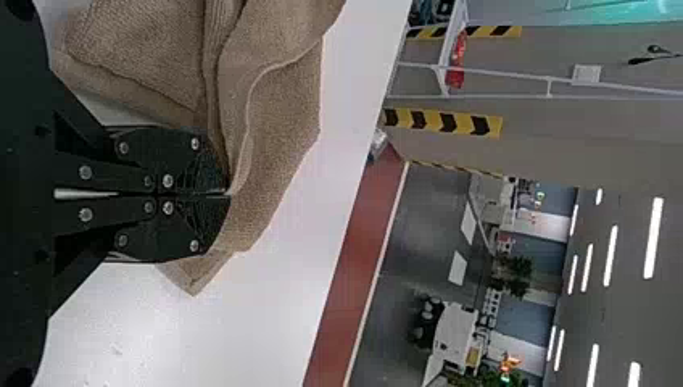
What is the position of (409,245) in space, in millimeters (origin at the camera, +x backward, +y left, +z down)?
(-3712, -670, 571)

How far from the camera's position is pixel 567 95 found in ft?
5.777

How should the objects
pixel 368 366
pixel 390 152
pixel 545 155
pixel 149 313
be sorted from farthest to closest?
pixel 368 366 → pixel 390 152 → pixel 545 155 → pixel 149 313

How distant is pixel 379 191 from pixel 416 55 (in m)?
1.007

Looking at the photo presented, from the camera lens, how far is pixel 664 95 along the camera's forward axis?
1.657 m

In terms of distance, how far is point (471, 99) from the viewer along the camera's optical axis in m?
2.063

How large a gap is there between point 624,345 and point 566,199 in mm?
8706

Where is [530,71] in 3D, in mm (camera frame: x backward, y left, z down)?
(-1983, -1051, -686)

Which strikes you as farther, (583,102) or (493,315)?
(493,315)

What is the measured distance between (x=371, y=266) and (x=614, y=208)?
7.341m

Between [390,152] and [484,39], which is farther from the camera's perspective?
[390,152]

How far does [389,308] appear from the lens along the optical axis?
137.54 inches

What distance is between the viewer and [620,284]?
6.043 metres

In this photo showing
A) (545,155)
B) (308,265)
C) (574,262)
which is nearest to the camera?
(308,265)

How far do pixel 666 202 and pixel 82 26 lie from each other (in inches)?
257.50

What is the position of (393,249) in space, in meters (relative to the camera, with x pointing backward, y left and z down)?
(-3.264, -0.439, 0.532)

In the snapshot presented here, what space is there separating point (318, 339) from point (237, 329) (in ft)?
6.829

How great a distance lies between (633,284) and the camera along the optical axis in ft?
17.722

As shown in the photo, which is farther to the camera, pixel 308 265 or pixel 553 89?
pixel 553 89

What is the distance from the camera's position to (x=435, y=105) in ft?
7.043

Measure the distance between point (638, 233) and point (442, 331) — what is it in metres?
3.938

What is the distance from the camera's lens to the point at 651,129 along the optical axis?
1.658 metres

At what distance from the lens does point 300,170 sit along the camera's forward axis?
381 millimetres
